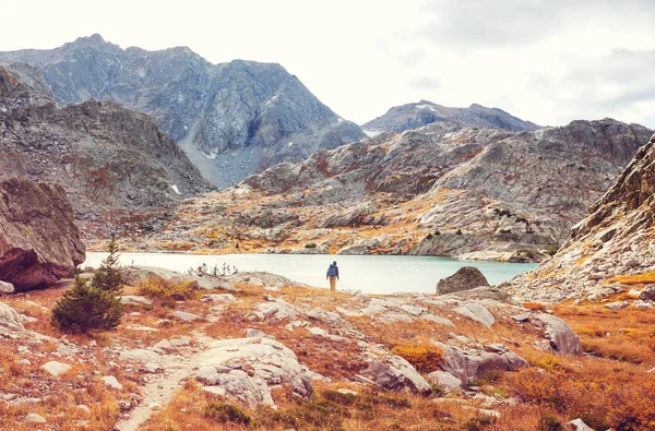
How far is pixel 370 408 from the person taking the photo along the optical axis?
13180 millimetres

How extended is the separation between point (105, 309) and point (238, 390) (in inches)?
311

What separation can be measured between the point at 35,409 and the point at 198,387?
4196 millimetres

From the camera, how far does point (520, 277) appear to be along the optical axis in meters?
59.8

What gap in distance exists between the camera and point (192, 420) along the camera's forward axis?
32.8ft

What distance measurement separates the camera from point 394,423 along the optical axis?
1203 cm

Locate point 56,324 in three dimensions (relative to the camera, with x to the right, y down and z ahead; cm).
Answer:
(-1124, 452, 1555)

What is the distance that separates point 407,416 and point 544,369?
499 inches

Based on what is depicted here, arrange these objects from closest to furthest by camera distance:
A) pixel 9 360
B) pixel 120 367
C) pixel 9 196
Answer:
pixel 9 360 < pixel 120 367 < pixel 9 196

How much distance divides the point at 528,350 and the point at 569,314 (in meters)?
14.7

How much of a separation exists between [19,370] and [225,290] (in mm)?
18512

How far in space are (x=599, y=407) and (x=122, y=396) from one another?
16.4 m

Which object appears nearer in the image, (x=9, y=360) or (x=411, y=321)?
(x=9, y=360)

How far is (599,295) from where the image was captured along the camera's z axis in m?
39.8

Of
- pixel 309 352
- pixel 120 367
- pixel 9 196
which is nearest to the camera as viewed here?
pixel 120 367

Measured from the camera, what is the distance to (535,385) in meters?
16.1

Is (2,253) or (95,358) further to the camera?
(2,253)

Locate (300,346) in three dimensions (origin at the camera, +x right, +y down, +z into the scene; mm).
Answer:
(-1308, 6406, 18344)

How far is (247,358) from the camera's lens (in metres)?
14.4

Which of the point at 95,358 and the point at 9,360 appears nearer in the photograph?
the point at 9,360

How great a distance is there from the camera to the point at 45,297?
22.9m

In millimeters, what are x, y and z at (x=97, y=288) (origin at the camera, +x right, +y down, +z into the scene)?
(-10356, 3296, 16906)

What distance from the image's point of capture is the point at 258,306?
23609 millimetres
